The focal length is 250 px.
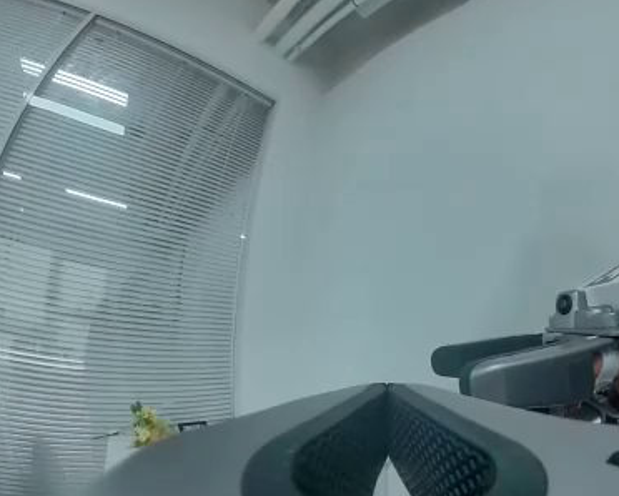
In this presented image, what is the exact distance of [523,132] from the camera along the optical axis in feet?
1.874

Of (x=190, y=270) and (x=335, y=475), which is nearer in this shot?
(x=335, y=475)

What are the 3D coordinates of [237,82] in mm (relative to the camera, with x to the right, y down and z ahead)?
(-435, -877, 1283)

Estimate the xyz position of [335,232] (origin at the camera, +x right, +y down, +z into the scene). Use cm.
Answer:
(11.2, -7.1, 113.0)

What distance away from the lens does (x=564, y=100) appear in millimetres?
466

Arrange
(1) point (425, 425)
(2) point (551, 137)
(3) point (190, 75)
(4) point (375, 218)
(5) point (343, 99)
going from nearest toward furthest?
(1) point (425, 425), (2) point (551, 137), (4) point (375, 218), (3) point (190, 75), (5) point (343, 99)

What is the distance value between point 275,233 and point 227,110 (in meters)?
0.686

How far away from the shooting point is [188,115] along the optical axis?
45.32 inches

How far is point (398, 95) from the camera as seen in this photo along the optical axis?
1.059m

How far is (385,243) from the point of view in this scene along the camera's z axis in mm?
901

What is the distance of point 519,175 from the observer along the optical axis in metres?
0.561

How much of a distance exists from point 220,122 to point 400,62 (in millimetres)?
976

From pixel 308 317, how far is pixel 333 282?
0.694ft

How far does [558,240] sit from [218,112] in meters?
1.518

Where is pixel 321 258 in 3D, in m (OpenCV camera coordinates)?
(0.055, 0.049, 1.156)

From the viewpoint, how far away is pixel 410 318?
2.463 feet

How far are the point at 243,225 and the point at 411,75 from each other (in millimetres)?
1090

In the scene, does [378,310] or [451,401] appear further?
[378,310]

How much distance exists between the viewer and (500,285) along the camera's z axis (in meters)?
0.550

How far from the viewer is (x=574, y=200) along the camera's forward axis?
42.1cm

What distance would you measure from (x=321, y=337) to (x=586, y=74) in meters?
1.443

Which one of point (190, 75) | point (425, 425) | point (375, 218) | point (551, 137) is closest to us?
point (425, 425)

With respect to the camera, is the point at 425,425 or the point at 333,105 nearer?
the point at 425,425
